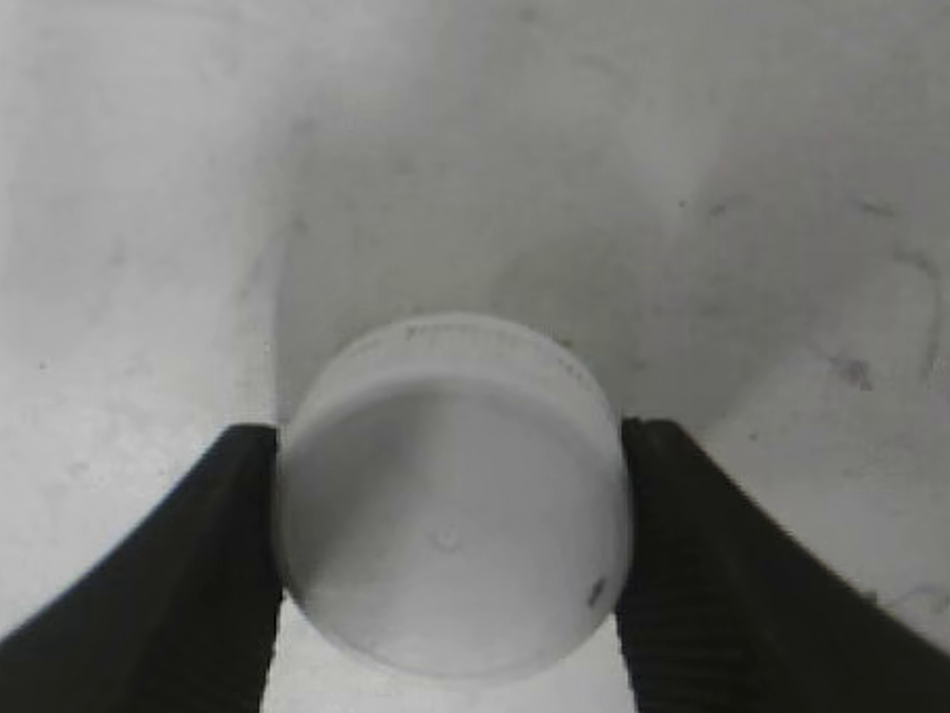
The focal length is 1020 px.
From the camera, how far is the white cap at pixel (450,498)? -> It's about 10.7 cm away.
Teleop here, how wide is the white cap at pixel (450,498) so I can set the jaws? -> 3.7 cm wide.
